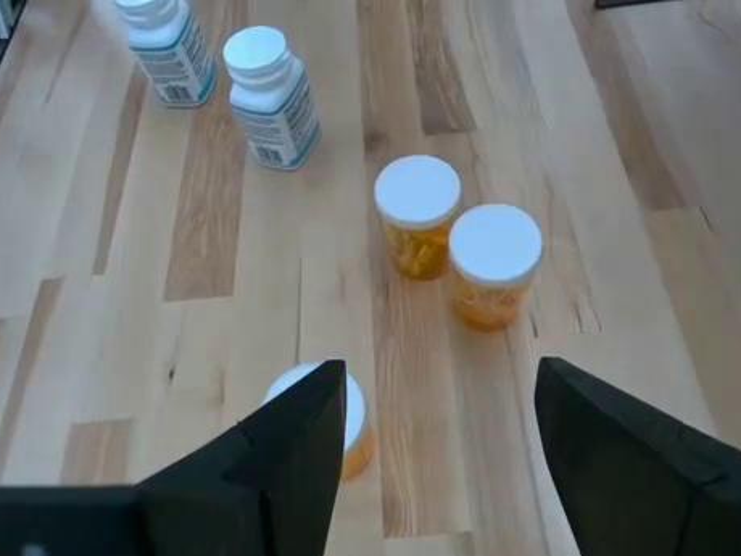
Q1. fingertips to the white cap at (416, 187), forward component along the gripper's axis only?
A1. Approximately 0.184 m.

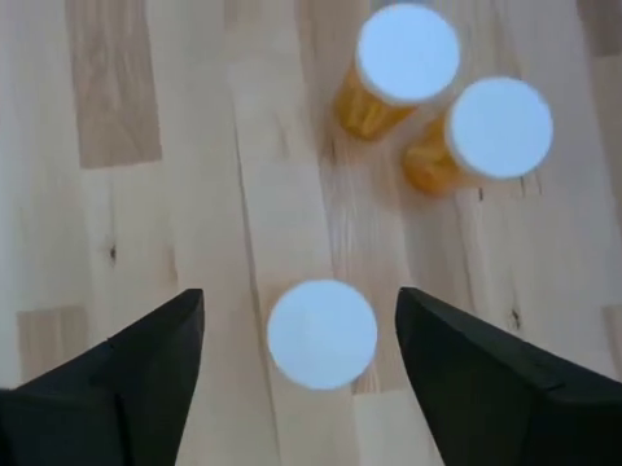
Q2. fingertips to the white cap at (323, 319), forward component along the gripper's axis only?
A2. Approximately 0.054 m.

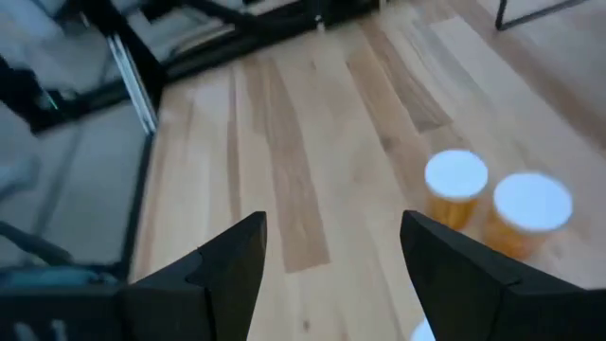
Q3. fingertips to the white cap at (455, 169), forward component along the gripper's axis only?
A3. Approximately 0.132 m.

